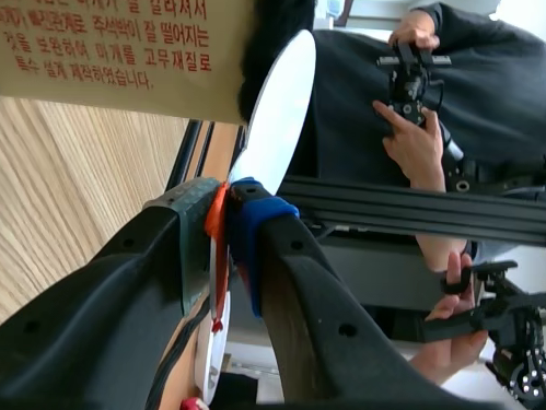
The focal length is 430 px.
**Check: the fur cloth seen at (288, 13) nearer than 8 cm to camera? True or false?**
False.

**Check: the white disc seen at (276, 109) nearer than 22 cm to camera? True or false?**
True.

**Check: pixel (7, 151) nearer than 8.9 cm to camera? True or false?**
False.

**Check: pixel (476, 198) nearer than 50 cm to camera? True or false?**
False.

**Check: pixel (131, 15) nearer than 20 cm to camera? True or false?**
True.

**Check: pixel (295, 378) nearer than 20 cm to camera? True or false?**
True.

